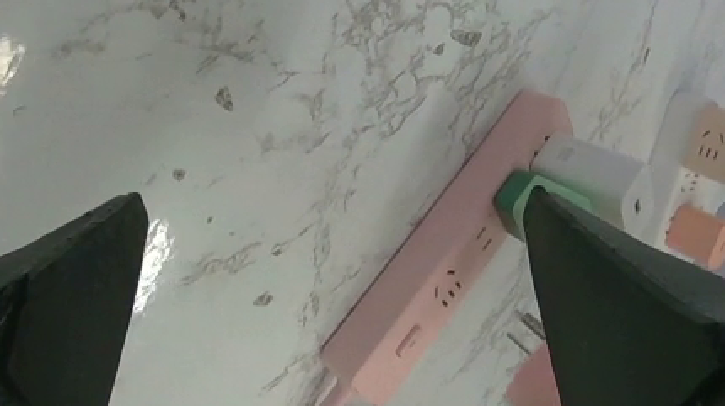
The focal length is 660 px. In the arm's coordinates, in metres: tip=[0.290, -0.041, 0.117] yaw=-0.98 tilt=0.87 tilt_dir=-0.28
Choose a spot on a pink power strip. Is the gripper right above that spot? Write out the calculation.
Pink power strip: at (373, 351)
Where the gripper would land: (120, 97)
Gap right in the picture ≈ 0.106 m
Gap up in the picture ≈ -0.155 m
Picture right, in the arm's axes = (cos(yaw), sin(yaw)) = (cos(-0.98), sin(-0.98)) = (0.557, -0.830)
Picture up, in the arm's axes = (-sin(yaw), cos(yaw)) = (0.830, 0.557)
Move = gap right · picture right + gap up · picture up = 0.106 · (0.557, -0.830) + (-0.155) · (0.830, 0.557) = (-0.070, -0.174) m
Target = tip + move = (0.290, -0.041) + (-0.070, -0.174) = (0.220, -0.215) m
Length of the move = √((-0.070)² + (-0.174)²) = 0.188 m
Lined up (within 0.02 m)? 0.188 ≥ 0.02, so no
